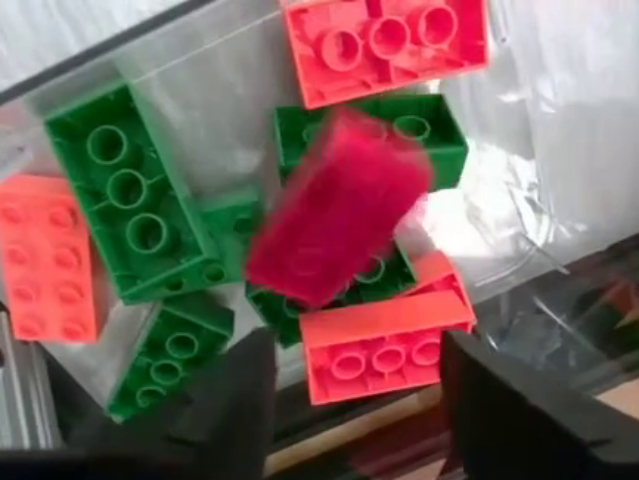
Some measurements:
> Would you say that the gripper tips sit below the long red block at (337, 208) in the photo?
yes
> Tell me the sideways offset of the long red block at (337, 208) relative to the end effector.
left by 0.7 centimeters
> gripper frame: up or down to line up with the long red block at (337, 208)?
up
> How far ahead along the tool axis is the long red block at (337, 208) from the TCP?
2.8 centimeters
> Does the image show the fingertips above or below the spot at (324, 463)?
above
